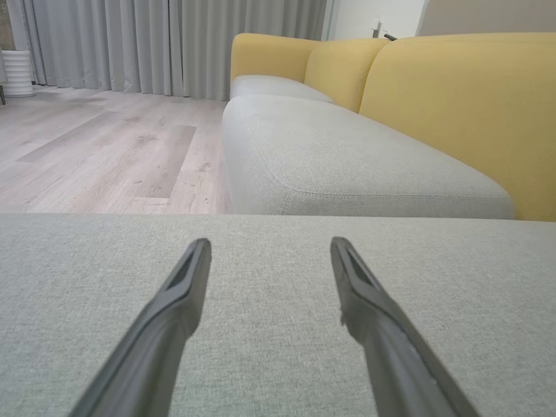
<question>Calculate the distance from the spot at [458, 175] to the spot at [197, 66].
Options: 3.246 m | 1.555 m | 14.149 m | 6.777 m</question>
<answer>3.246 m</answer>
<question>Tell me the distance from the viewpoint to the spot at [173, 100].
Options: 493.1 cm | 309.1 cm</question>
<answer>309.1 cm</answer>
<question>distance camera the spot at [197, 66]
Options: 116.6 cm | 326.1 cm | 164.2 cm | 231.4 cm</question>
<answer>326.1 cm</answer>
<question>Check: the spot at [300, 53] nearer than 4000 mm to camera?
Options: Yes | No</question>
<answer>Yes</answer>
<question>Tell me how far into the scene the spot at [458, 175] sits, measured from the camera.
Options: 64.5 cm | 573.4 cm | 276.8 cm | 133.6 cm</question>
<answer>64.5 cm</answer>
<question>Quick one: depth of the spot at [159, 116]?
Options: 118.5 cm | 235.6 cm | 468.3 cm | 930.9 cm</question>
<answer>235.6 cm</answer>
